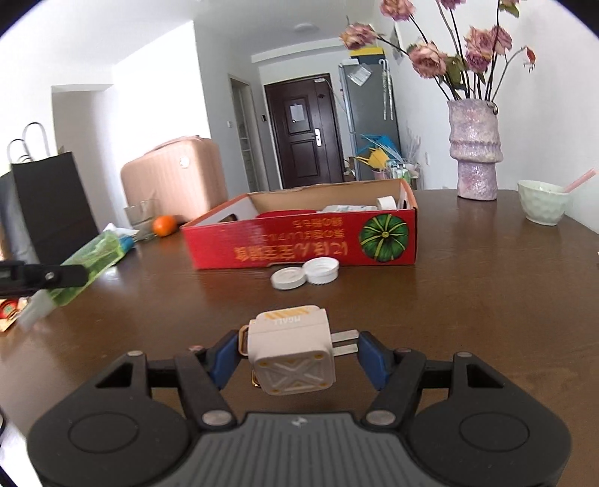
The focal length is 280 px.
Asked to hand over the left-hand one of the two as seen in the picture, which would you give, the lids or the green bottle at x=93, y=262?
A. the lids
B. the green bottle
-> B.
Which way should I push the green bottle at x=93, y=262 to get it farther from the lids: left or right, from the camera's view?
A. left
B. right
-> A.
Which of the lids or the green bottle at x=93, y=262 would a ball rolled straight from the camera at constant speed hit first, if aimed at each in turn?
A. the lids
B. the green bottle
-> B.
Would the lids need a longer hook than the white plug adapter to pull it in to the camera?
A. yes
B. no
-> A.
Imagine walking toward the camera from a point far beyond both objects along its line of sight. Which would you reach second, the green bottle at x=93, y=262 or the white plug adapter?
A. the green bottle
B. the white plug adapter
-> B.
